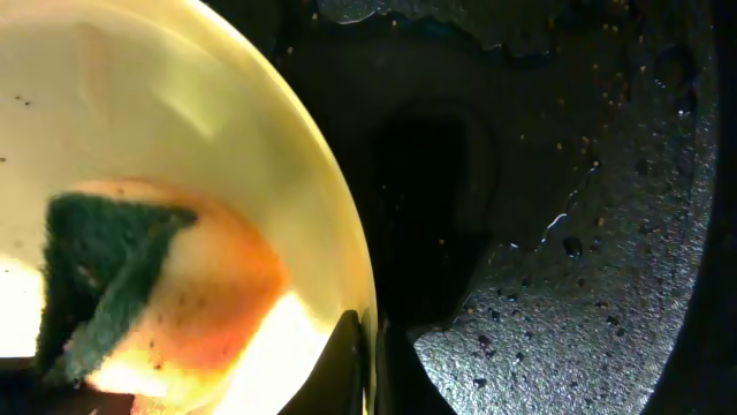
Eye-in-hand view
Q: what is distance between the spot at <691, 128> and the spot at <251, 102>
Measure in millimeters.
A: about 108 millimetres
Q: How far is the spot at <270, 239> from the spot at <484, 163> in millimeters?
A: about 60 millimetres
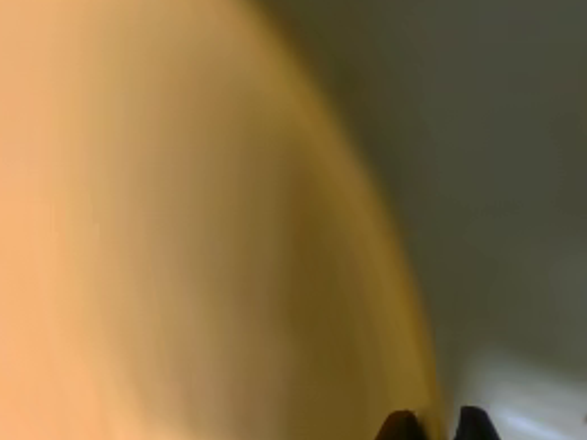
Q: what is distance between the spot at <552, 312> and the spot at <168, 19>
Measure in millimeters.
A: about 76 millimetres
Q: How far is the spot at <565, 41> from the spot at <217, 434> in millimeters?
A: about 85 millimetres
